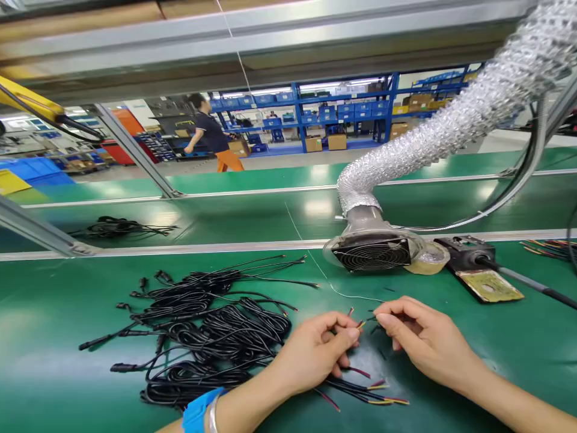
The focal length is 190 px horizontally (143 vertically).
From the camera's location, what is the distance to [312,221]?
3.140 ft

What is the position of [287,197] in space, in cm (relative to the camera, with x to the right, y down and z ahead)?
(0.0, -11.4, 89.3)

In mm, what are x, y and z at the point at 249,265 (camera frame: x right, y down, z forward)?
(-87, 149, 443)

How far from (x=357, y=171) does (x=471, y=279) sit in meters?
0.344

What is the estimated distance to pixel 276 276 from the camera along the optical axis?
16.11 inches

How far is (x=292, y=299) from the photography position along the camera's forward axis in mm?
356

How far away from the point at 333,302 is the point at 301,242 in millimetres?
210

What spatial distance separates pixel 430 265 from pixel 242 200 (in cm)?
74.7

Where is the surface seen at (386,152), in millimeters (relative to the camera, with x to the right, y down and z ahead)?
(167, -145, 305)

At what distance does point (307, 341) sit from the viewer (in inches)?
8.55

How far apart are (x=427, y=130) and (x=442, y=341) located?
349mm

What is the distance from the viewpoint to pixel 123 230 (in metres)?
0.757

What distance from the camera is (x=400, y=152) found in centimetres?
28.4

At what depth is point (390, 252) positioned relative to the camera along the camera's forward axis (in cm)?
29.5

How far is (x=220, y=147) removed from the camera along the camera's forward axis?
99.14 inches

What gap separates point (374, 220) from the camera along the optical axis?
37.0cm
